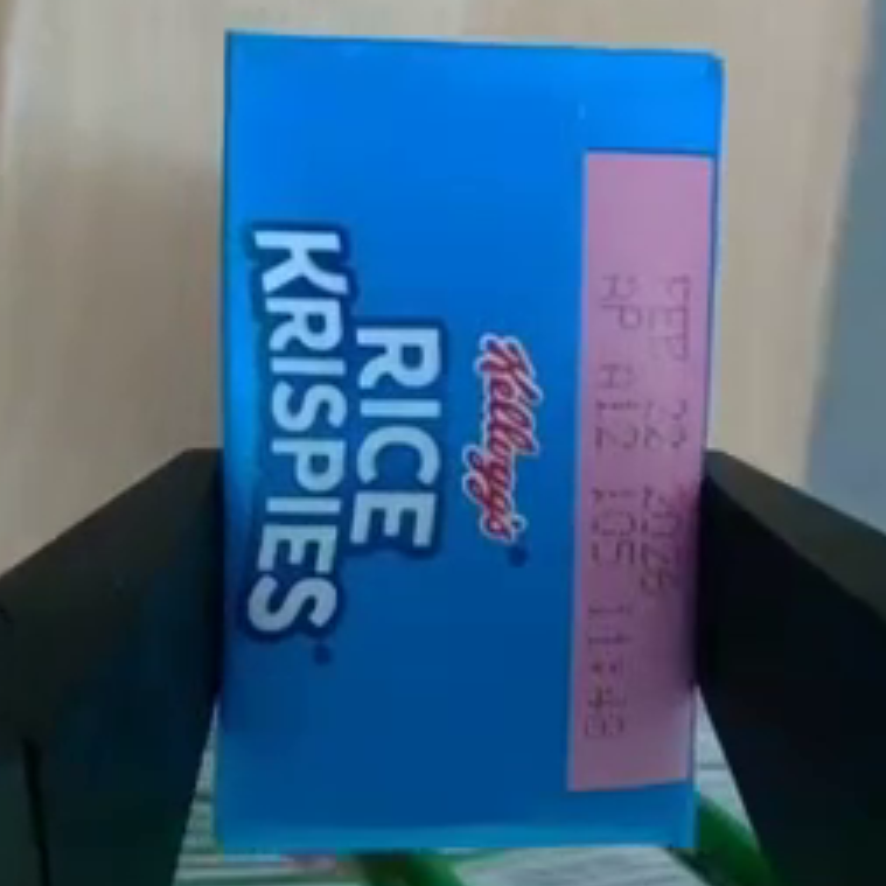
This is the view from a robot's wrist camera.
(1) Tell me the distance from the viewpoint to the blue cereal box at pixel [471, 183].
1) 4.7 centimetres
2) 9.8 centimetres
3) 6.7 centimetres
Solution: 2) 9.8 centimetres
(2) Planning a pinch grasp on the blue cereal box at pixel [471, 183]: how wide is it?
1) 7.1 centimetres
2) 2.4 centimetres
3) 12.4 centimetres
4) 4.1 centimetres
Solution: 4) 4.1 centimetres
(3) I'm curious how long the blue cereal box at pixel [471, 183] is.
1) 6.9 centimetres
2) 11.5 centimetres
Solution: 1) 6.9 centimetres
